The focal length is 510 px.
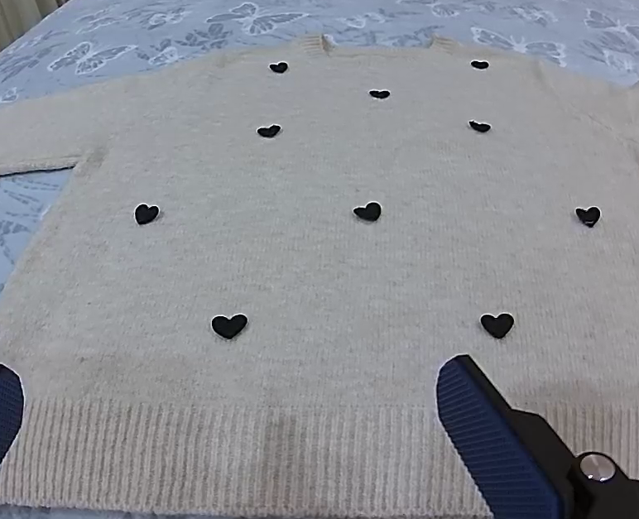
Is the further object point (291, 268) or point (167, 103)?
point (167, 103)

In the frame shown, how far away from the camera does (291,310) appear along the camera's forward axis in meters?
0.294

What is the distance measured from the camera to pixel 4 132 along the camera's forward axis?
19.14 inches

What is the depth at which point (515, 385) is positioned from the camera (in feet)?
0.823

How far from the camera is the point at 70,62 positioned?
24.89 inches

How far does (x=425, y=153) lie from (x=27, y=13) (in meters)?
1.799

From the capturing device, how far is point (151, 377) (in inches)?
10.31

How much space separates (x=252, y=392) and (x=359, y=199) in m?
0.166

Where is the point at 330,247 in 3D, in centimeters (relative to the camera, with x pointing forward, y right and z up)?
(33.0, 0.7, 0.8)

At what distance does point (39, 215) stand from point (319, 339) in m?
0.265

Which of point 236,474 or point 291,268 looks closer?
point 236,474

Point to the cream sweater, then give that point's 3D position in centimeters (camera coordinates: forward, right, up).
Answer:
[336,257], at (32.3, 1.1, 0.2)

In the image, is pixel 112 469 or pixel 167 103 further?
pixel 167 103

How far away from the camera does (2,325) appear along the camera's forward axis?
0.286m

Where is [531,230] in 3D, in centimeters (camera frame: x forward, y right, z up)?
(33.0, 14.7, 1.7)

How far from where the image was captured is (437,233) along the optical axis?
334 mm

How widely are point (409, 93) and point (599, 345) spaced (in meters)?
0.309

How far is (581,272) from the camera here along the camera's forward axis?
30.0 cm
